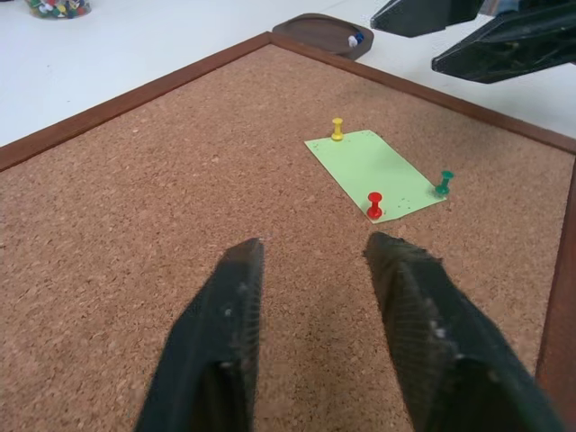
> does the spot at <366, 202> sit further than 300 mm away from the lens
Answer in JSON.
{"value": false}
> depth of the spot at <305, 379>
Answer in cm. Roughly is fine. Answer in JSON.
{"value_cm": 13}
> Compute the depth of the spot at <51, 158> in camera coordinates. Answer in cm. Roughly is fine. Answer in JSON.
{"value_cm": 20}
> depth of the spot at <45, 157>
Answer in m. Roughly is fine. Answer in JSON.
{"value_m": 0.20}
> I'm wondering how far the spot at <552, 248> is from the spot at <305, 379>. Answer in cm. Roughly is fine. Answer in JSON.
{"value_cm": 14}
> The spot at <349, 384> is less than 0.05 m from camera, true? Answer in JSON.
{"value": false}
